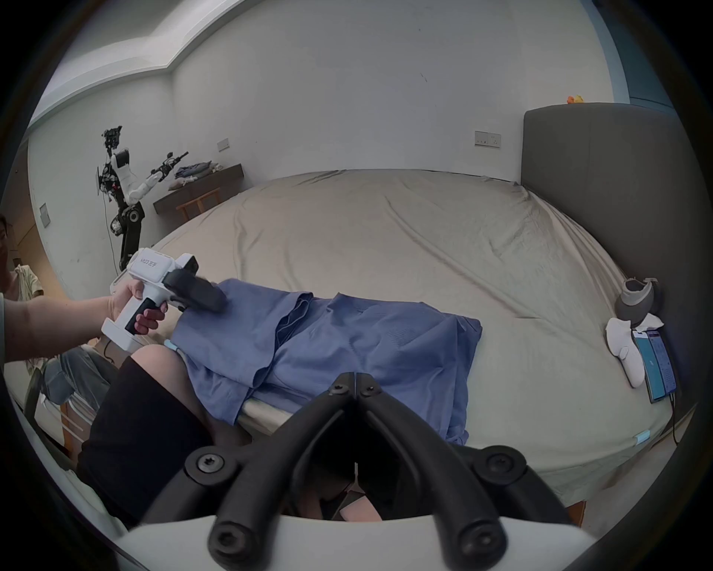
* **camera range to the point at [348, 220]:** 580 millimetres
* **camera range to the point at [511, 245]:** 400 millimetres
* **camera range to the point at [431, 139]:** 1073 millimetres
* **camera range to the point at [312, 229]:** 558 millimetres
